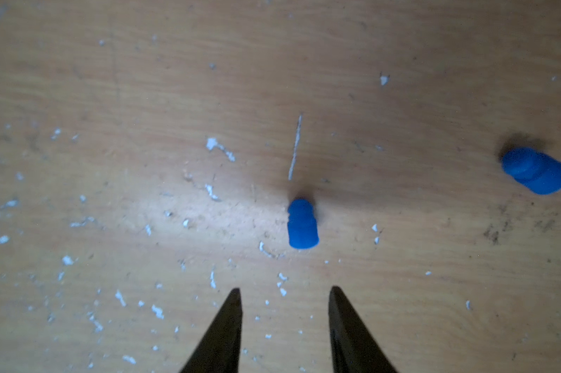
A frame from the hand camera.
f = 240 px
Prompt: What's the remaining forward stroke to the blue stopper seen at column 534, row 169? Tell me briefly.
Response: The blue stopper seen at column 534, row 169: 0.030 m.

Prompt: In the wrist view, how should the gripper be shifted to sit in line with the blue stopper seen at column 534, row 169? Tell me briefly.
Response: Move the gripper 0.110 m right and 0.041 m up.

